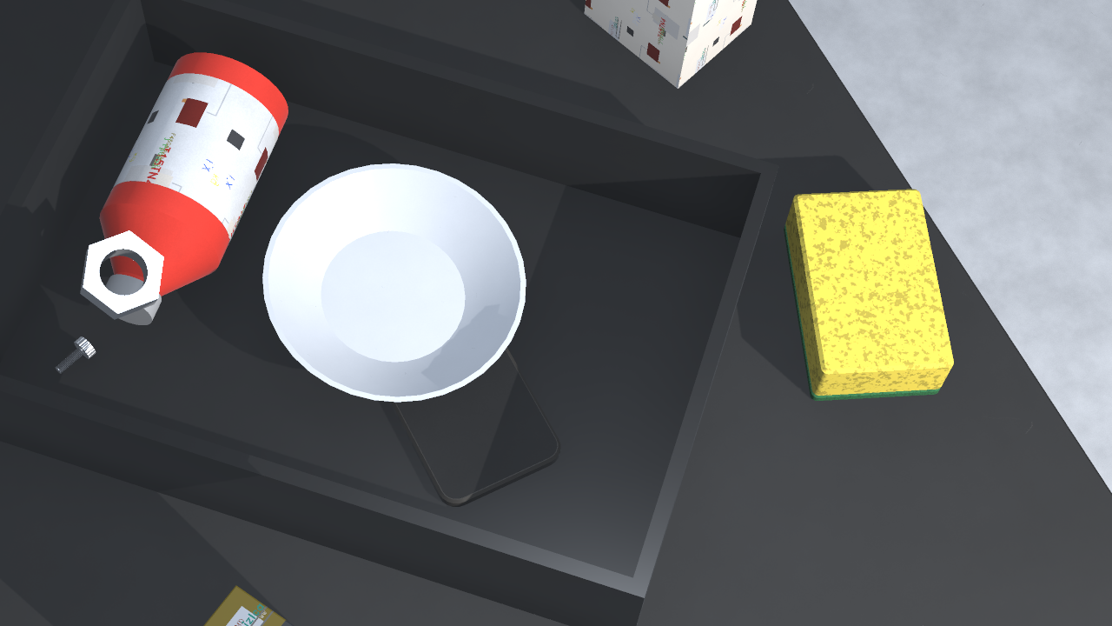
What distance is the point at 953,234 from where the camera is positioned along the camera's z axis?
206.5 cm

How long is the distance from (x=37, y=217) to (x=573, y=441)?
31.3 centimetres

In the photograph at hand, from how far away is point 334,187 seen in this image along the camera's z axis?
1058mm

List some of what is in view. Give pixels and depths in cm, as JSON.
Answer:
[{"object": "bottle", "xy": [193, 171], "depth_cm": 102.7}, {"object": "sponge", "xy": [867, 295], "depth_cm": 105.2}]

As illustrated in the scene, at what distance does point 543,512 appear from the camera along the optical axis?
102.0 cm

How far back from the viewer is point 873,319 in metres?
1.046

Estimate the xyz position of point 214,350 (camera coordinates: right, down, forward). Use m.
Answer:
(-0.188, 0.021, 1.053)

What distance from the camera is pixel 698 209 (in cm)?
109.3

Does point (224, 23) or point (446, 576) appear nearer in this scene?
point (446, 576)

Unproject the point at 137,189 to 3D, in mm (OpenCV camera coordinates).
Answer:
(-223, -66, 1021)

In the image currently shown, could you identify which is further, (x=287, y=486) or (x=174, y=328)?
(x=174, y=328)

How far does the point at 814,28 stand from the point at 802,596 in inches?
50.14

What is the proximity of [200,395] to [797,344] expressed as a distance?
0.333 meters

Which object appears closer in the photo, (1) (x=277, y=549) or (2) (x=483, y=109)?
(1) (x=277, y=549)

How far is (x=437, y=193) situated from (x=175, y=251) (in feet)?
0.490

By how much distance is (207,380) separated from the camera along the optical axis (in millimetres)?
1045

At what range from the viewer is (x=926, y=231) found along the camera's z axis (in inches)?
42.28

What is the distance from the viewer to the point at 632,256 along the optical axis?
109.5 centimetres
